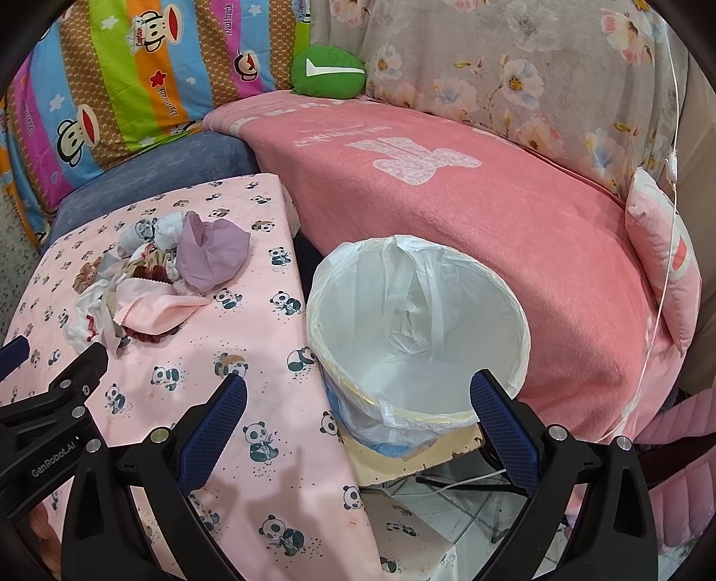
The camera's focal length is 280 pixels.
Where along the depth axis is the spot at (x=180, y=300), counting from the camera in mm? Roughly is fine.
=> Roughly 248 mm
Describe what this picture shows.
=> A robot gripper faces a panda-print table with a pile of cloth items, next to a lined bin and a seat covered in a pink blanket.
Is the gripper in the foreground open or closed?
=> It is open.
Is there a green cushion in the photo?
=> Yes, there is.
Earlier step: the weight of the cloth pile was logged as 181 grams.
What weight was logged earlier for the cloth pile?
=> The logged weight was 181 grams.
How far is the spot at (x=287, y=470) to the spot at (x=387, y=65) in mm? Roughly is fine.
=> Roughly 1295 mm
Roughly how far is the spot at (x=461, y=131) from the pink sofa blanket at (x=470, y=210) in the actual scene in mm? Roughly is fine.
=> Roughly 545 mm
